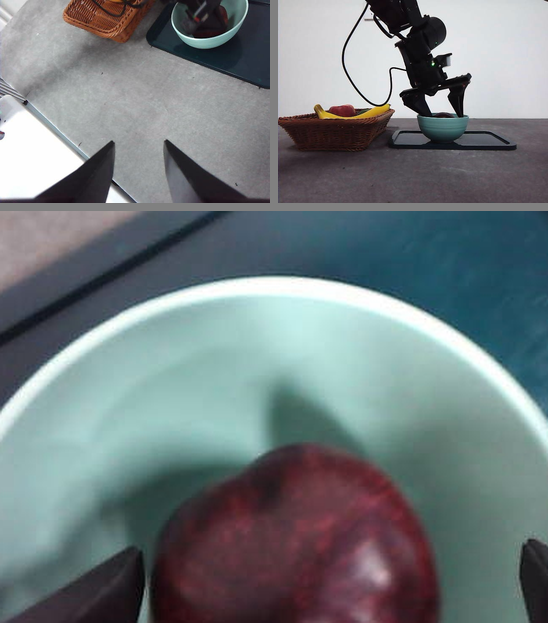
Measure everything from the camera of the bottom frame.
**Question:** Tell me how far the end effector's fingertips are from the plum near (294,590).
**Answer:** 0.6 inches from the fingertips.

